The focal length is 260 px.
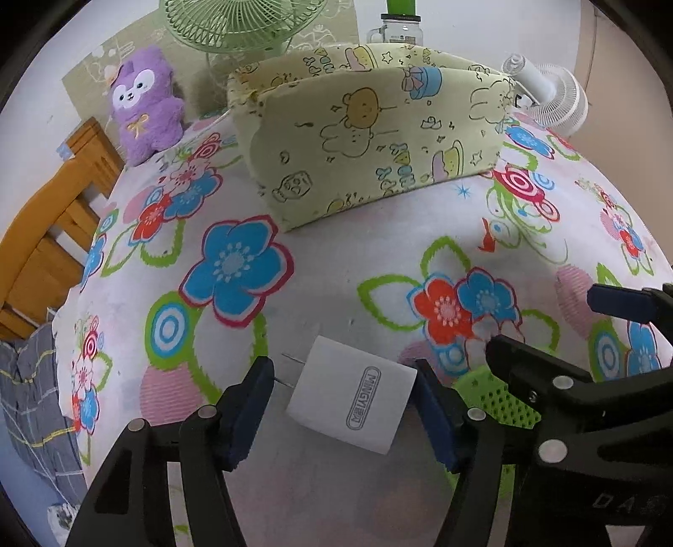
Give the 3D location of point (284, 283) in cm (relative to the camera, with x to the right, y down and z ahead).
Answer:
(-3.4, -0.7, 15.8)

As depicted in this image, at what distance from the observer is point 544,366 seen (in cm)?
6.6

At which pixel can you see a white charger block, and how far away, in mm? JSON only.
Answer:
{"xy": [352, 396], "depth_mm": 98}

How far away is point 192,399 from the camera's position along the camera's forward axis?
12.8 centimetres

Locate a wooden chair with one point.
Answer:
(50, 235)

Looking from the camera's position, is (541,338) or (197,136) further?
(197,136)

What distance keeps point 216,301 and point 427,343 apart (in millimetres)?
133

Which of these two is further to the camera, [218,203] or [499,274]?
[218,203]

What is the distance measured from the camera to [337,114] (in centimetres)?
10.7

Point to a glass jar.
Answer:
[398, 27]

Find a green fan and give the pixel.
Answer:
(239, 25)

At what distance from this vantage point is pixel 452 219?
6.61 inches

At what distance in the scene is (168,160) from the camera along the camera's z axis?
28.6cm

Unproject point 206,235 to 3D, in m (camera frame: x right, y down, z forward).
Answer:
(-0.109, -0.048, 0.188)

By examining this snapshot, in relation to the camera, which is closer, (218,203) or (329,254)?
(329,254)

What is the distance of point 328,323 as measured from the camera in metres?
0.14

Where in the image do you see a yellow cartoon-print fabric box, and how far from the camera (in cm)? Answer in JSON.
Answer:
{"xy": [370, 139], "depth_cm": 12.8}

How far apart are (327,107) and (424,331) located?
0.13 meters

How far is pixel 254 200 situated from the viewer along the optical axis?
20.0cm

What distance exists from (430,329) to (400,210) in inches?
3.54

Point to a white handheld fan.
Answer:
[547, 92]

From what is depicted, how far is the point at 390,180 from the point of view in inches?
6.38

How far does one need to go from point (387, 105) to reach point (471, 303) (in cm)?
12.2
